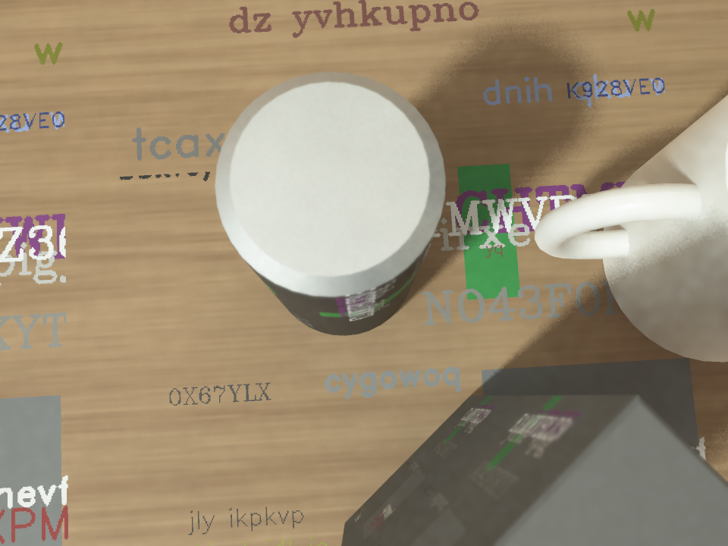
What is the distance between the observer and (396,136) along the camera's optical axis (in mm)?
194

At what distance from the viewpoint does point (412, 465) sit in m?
0.285

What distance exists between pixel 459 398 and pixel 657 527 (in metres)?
0.199

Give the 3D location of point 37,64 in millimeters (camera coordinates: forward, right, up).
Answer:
(337, -128, 82)

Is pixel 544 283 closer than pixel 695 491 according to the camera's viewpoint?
No

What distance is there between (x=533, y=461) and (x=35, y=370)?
0.233 metres

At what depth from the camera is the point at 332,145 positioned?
19.4 cm

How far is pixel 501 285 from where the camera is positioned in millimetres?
325

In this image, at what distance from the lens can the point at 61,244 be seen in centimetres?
32.7

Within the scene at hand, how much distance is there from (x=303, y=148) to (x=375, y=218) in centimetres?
2.3

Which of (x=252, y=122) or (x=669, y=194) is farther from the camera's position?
(x=669, y=194)

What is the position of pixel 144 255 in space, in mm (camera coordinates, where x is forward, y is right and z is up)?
(326, -84, 6)

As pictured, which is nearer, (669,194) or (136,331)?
(669,194)

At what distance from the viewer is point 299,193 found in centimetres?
19.2

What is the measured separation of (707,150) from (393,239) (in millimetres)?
98

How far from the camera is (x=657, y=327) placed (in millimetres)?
303

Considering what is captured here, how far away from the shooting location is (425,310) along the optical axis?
32.3 cm
